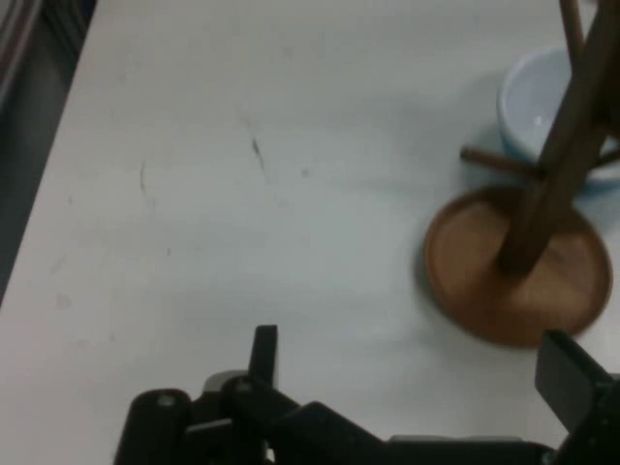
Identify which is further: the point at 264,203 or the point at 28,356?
the point at 264,203

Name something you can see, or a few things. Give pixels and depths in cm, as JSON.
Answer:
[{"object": "mug tree", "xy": [513, 266], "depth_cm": 46.4}, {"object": "bowl", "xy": [543, 101], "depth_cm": 54.6}]

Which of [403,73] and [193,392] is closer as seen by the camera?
[193,392]

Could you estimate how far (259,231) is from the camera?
530mm

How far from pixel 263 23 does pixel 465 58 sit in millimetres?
229

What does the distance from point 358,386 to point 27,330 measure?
28.1 cm

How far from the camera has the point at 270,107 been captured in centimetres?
60.7

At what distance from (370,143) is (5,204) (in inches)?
22.57

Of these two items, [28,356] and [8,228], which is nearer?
[28,356]

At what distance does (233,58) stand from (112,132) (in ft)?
0.51

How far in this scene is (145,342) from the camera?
48.3 cm

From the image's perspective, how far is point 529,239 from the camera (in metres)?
0.43

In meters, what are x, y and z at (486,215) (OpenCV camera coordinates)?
(0.151, -0.014, 0.505)

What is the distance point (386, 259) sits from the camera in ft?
1.66

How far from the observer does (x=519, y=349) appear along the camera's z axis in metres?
0.45

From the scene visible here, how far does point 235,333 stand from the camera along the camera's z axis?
1.575ft

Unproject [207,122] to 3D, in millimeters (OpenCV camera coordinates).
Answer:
(-106, -112, 603)

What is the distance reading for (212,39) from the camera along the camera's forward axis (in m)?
0.67
